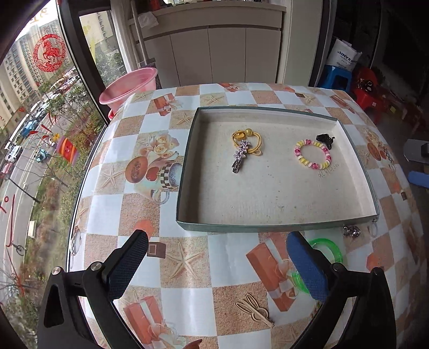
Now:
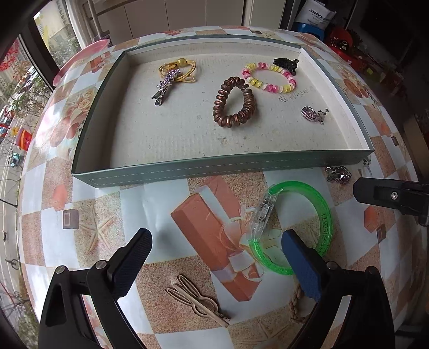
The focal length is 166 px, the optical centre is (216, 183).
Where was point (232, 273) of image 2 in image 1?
[279, 292]
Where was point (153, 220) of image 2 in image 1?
[233, 258]
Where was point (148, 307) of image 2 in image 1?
[219, 316]
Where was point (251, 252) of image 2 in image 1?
[292, 280]
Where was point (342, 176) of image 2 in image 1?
[354, 233]
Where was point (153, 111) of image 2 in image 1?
[231, 177]
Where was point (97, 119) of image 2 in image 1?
[187, 175]
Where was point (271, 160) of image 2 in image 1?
[311, 226]
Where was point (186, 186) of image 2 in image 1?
[257, 237]
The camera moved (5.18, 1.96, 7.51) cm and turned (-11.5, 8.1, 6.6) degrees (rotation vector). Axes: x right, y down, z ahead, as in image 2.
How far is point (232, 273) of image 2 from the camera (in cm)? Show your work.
In image 1: (279, 292)
Lens distortion: too large to triangulate
Estimated depth ≈ 11.3 cm
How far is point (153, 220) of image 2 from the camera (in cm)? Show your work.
In image 1: (233, 258)
Lens distortion: too large to triangulate
Estimated depth ≈ 12.4 cm
